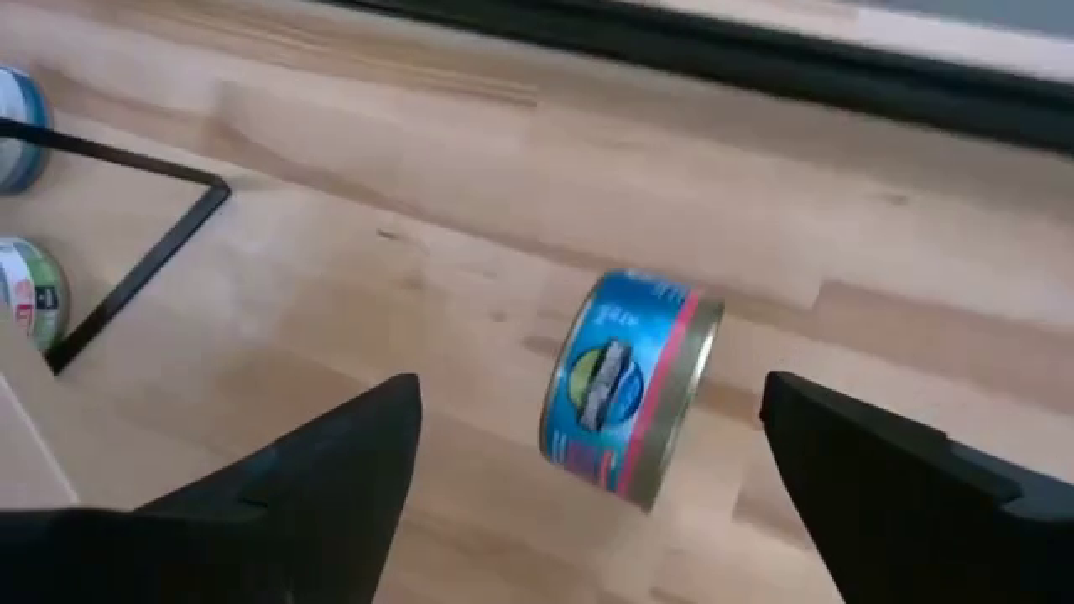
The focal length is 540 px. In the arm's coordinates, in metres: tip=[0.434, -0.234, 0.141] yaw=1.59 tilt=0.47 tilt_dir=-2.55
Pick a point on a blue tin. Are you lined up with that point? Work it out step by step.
Blue tin: at (626, 386)
Going straight down, the gripper lands at: (634, 368)
Gap right in the image ≈ -0.002 m
Gap up in the image ≈ -0.005 m
Image right, in the arm's axes = (cos(yaw), sin(yaw)) = (cos(1.59), sin(1.59)) = (-0.019, 1.000)
Image up, in the arm's axes = (-sin(yaw), cos(yaw)) = (-1.000, -0.019)
Move = gap right × image right + gap up × image up = -0.002 × (-0.019, 1.000) + (-0.005) × (-1.000, -0.019) = (0.005, -0.002) m
Goal = tip + move = (0.434, -0.234) + (0.005, -0.002) = (0.439, -0.236) m
Length of the move = √(0.005² + (-0.002)²) = 0.005 m
Lined up (within 0.02 m)? 0.005 < 0.02, so yes
